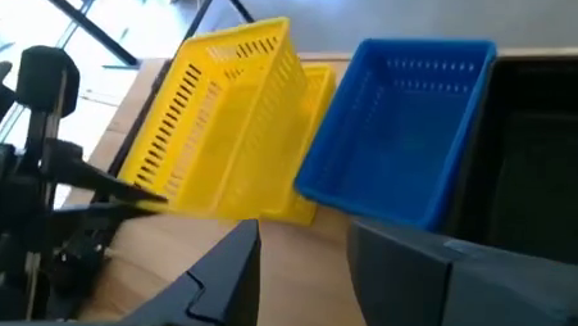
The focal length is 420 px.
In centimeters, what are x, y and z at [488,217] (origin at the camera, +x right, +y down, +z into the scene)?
(15.0, 4.1, 32.1)

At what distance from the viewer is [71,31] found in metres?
3.059

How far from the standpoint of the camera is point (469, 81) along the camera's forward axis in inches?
14.07

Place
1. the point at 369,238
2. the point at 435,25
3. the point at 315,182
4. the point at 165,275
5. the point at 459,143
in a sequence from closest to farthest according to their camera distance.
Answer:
the point at 369,238 < the point at 459,143 < the point at 315,182 < the point at 165,275 < the point at 435,25

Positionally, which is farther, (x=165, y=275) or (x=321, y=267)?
(x=165, y=275)

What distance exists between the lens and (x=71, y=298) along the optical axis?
1.841 ft

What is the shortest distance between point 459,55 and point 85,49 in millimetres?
3398

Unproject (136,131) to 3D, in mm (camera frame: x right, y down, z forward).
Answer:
(-258, -53, 691)

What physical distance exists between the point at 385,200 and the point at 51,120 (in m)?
0.276

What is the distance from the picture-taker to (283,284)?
435 millimetres

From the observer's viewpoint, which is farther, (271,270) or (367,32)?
(367,32)

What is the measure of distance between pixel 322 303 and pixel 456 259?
0.364 m

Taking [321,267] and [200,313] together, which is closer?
[200,313]

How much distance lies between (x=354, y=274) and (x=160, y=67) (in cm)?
73.1

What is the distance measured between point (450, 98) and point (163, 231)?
15.57 inches

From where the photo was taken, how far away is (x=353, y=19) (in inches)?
74.22

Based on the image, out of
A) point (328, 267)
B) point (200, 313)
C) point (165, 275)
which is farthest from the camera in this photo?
point (165, 275)

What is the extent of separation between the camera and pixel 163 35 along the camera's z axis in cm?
277.3

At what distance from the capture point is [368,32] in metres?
1.796

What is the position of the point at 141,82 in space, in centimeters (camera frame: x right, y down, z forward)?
(-27.8, -15.1, 77.1)

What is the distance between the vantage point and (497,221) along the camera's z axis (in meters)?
0.323

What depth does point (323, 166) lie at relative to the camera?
36.2 cm

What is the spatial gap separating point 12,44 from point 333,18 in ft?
8.542
